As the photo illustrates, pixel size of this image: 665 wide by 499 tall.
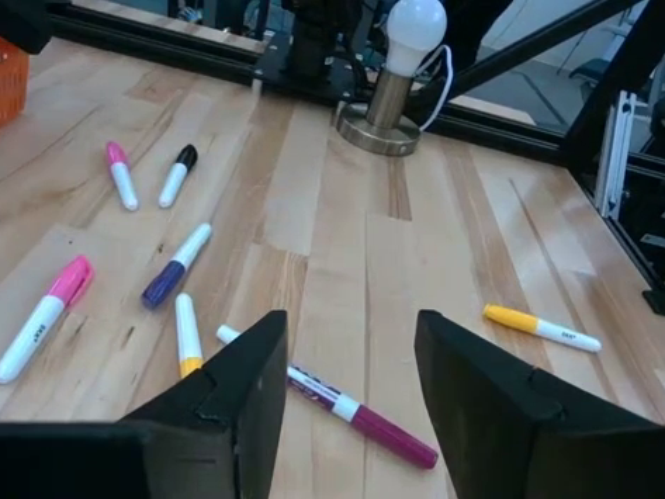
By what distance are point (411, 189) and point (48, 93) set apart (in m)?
0.37

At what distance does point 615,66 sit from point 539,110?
3.12 meters

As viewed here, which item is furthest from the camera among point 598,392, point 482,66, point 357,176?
point 482,66

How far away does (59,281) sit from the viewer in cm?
25.2

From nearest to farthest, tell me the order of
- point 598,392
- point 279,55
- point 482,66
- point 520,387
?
point 520,387
point 598,392
point 482,66
point 279,55

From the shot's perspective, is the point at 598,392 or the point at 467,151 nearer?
the point at 598,392

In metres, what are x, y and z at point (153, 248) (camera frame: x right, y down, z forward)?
(-0.122, -0.001, 0.307)

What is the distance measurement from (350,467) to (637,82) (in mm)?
551

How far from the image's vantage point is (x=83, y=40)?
21.28 inches

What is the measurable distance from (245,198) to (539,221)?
0.992 feet

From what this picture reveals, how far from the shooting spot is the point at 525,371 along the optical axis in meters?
0.07

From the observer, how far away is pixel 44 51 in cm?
49.8

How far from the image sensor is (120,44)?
544 millimetres

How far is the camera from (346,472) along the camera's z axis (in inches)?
8.76

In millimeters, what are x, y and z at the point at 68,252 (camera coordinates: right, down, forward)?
(-170, 2, 284)

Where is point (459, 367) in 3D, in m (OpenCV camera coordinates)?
(0.023, 0.021, 0.082)

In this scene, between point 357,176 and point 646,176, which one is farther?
point 646,176

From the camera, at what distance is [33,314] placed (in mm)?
244

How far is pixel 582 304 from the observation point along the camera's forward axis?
1.255ft

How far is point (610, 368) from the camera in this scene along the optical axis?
33.0 centimetres

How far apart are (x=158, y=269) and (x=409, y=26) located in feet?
1.11

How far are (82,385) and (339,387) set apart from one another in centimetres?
13.5
